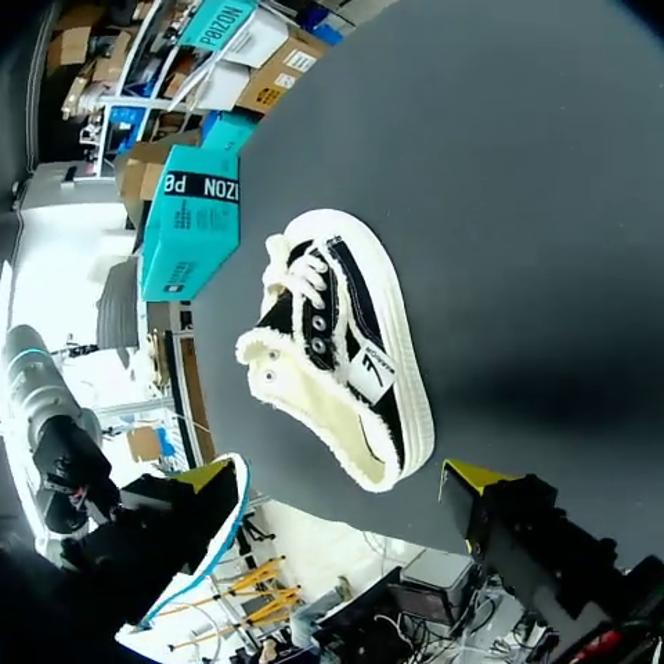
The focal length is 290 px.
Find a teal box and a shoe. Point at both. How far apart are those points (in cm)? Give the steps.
Teal box: pixel (191, 234), depth ≈ 41.0 cm
Shoe: pixel (329, 358), depth ≈ 19.1 cm
Offset in the image plane ≈ 30.6 cm
Depth offset = 41.0 - 19.1 = 21.9 cm
Straight-line distance = sqrt(offset in the image plane^2 + depth offset^2) = sqrt(30.6^2 + 21.9^2) = 37.6 cm
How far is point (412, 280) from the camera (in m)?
0.231
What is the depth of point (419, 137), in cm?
20.3
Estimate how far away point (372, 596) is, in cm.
100.8
